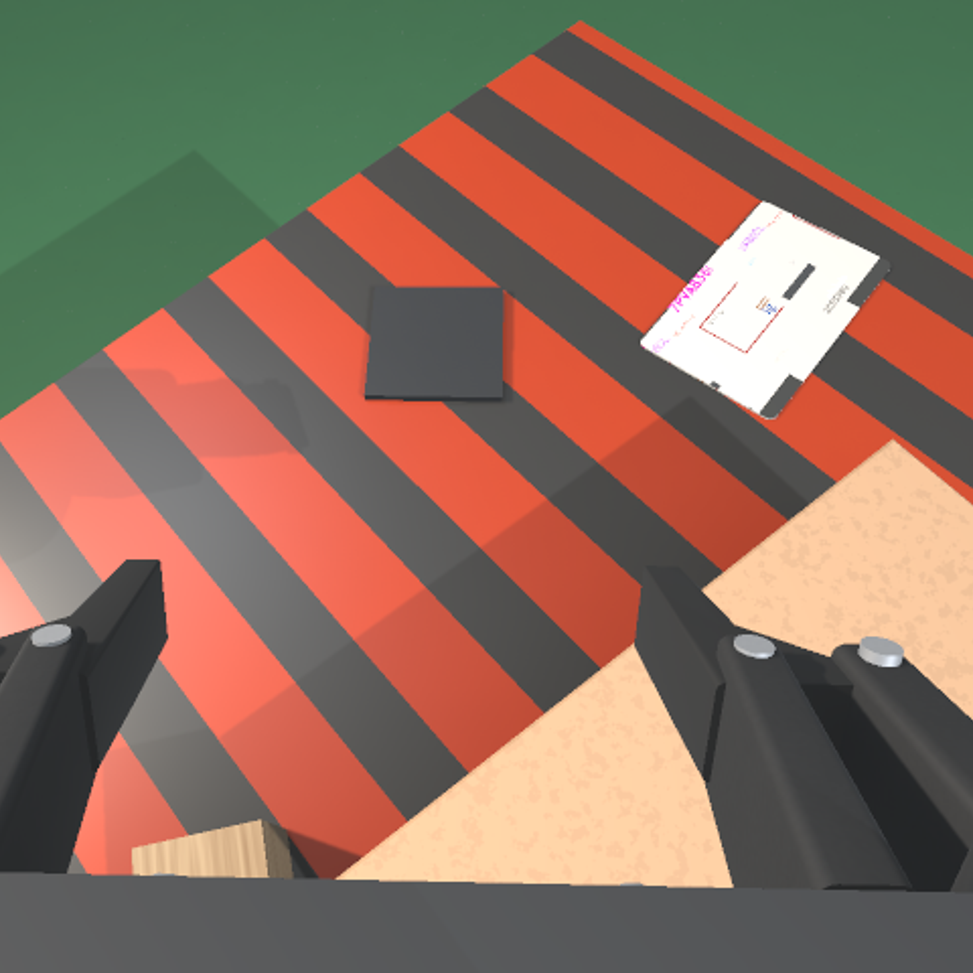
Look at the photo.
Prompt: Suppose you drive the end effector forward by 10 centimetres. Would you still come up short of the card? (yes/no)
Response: yes

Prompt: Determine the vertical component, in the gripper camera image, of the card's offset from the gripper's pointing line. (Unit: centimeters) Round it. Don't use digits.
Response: up: two centimetres

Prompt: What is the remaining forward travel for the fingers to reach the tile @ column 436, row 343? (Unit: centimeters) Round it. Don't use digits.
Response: nineteen centimetres

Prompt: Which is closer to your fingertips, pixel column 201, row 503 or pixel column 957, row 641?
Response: pixel column 957, row 641

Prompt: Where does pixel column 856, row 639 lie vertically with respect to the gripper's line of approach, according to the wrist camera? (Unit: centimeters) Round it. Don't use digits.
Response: down: four centimetres

